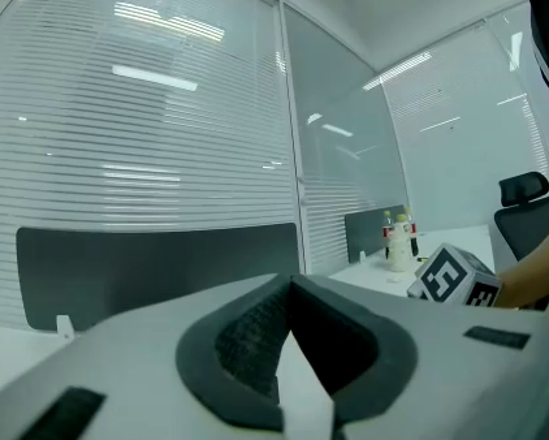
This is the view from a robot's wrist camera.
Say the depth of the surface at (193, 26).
Seen from the camera, the surface at (193, 26) lies at a depth of 513 millimetres.
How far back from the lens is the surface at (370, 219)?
The surface at (370, 219) sits 993 millimetres from the camera.
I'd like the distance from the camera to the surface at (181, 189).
The camera sees the surface at (181, 189) at a depth of 539 millimetres.
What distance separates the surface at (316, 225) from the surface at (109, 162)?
The segment joining the surface at (316, 225) and the surface at (109, 162) has a length of 738 millimetres.
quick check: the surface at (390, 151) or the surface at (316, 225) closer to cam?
Depth-wise, of the surface at (390, 151) and the surface at (316, 225), the nearer is the surface at (316, 225).
